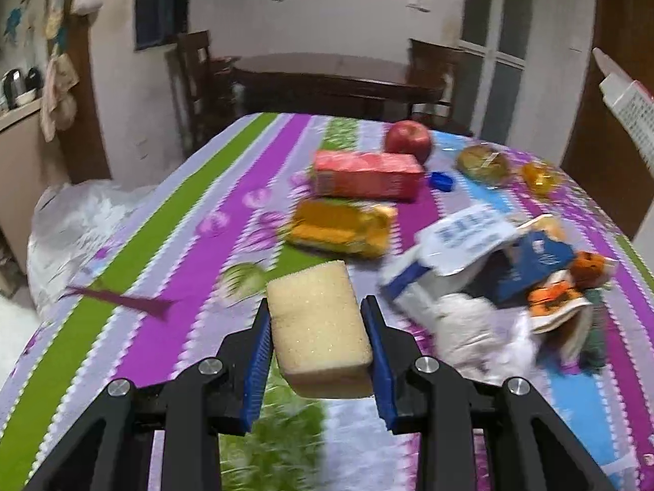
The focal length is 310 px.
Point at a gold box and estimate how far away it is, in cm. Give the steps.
Pixel: (342, 228)
Endpoints: (290, 221), (390, 233)
Size in pixels = sqrt((390 - 290)^2 + (233 - 221)^2) = 101 px
True size ≈ 9.9 cm
Depth = focal length * true size / size in pixels = 310 * 9.9 / 101 = 30.4 cm
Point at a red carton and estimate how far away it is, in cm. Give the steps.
Pixel: (367, 175)
Endpoints: (310, 172), (423, 179)
Size in pixels = sqrt((423 - 310)^2 + (179 - 172)^2) = 113 px
True size ≈ 13.6 cm
Depth = focal length * true size / size in pixels = 310 * 13.6 / 113 = 37.3 cm
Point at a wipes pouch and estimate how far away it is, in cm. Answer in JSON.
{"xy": [463, 238], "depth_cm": 21.9}
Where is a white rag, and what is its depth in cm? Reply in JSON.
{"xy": [463, 329], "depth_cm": 17.6}
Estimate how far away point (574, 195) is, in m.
0.47
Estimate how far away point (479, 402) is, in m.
0.07
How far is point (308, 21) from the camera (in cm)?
190.6
